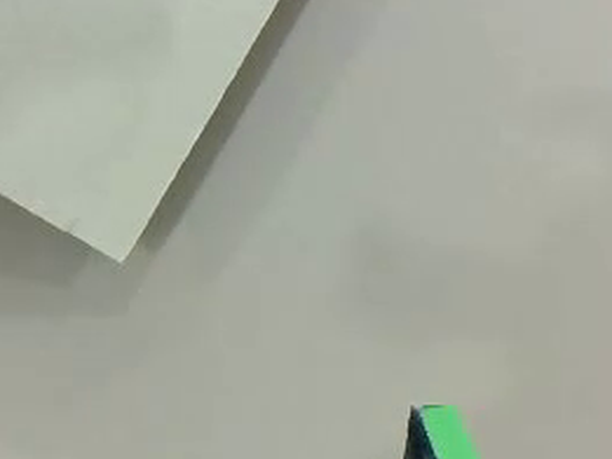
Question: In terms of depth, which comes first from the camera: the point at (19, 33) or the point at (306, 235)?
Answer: the point at (19, 33)

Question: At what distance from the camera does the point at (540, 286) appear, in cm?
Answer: 42.5 cm

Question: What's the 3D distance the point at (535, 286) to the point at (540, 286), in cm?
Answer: 0.3 cm

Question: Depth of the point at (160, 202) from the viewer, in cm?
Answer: 41.0 cm

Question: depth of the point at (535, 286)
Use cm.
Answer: 42.5 cm

